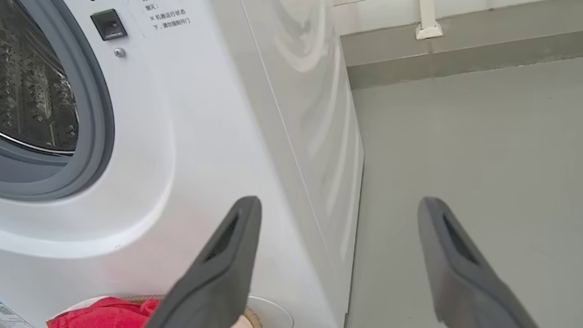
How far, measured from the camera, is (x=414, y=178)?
779mm

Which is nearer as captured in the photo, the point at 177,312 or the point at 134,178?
the point at 177,312

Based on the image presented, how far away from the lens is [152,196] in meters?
0.428

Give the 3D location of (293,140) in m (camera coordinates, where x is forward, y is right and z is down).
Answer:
(0.411, 0.001, -0.024)

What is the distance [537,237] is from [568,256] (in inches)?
2.08

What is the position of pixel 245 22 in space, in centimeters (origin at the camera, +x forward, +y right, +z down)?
(33.0, -3.7, -11.6)

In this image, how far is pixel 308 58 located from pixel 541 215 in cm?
45.9

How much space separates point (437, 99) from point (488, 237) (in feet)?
1.599

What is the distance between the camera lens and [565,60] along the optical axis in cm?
97.2

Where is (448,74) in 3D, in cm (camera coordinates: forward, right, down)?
(107.1, 43.5, -25.0)

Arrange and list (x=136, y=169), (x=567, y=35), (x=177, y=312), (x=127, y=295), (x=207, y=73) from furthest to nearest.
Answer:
(x=567, y=35) → (x=127, y=295) → (x=136, y=169) → (x=207, y=73) → (x=177, y=312)

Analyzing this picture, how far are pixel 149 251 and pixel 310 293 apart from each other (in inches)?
7.60

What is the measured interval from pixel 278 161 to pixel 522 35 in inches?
36.90

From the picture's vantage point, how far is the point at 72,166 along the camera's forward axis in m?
0.432

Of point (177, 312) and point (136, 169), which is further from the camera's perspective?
point (136, 169)

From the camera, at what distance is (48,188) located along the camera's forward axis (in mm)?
463

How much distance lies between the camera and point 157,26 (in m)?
0.296

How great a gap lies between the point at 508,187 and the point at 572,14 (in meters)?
0.657

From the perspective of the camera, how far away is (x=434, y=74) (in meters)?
1.077

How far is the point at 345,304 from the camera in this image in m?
0.552

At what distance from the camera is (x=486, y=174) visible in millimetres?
727

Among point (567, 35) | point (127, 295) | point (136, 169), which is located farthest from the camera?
point (567, 35)
